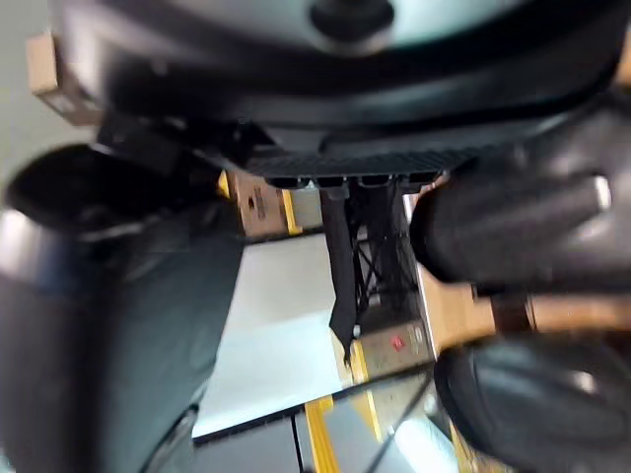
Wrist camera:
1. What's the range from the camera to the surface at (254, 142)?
0.061 m
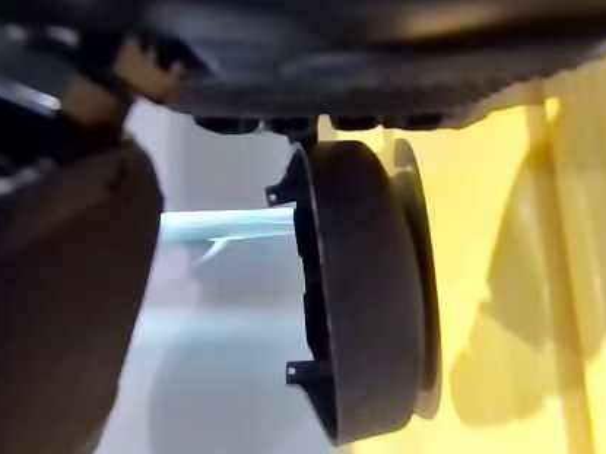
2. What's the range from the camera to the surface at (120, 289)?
0.066 m
